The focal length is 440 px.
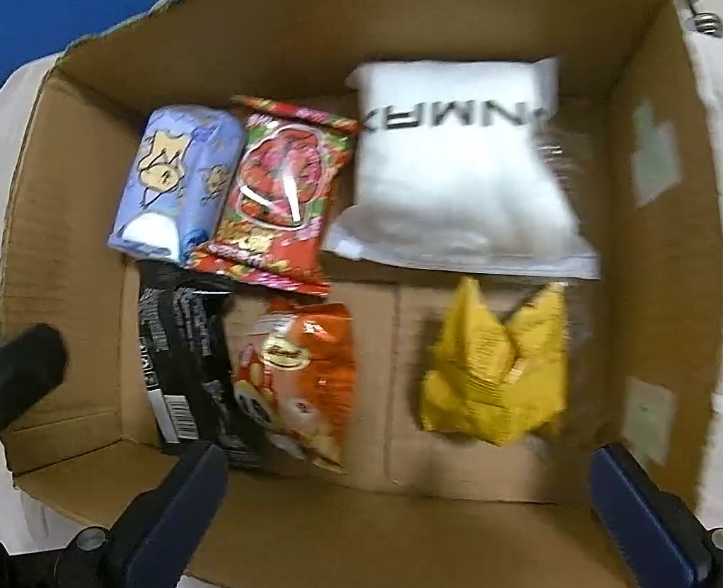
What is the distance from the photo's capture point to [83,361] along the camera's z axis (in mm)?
254

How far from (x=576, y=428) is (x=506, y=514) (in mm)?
61

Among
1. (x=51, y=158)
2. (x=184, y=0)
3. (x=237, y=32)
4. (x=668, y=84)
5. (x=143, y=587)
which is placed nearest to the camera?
(x=143, y=587)

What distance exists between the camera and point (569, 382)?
0.212m

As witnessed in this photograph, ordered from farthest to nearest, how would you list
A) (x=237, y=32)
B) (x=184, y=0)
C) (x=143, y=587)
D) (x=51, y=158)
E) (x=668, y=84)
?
(x=51, y=158) > (x=237, y=32) > (x=184, y=0) > (x=668, y=84) > (x=143, y=587)

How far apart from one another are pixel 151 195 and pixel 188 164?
1.24 inches

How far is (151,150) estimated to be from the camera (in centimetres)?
24.8

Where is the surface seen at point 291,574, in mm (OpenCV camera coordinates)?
(-31, 113, 149)

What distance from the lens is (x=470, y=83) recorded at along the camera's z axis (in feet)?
0.583

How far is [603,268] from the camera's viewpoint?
0.212 meters

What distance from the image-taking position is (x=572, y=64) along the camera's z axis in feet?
0.618

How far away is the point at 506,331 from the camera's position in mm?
186

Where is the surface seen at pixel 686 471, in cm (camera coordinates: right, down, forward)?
(11.4, 6.2, 11.2)

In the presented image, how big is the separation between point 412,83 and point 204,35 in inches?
4.57

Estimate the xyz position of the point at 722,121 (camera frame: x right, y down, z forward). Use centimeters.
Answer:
(23.0, -12.0, 19.4)

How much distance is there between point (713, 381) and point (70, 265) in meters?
0.343

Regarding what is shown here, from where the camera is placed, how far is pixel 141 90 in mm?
245

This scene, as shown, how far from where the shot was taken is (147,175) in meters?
0.247

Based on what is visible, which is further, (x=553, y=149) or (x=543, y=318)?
(x=553, y=149)

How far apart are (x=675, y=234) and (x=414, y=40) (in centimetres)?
15.5

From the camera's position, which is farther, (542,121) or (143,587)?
(542,121)

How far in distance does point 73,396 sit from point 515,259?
0.934 ft

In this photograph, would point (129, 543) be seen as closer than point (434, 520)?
Yes
